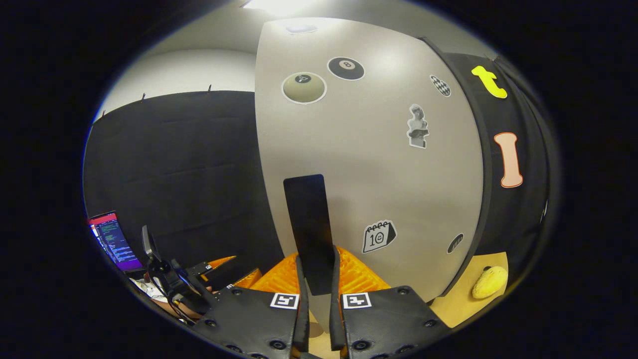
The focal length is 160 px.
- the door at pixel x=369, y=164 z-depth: 14.2cm
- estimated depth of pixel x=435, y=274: 16.6cm
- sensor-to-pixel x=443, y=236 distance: 16.0cm
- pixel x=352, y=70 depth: 13.7cm
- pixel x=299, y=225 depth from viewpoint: 10.6cm
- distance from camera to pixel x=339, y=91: 13.5cm
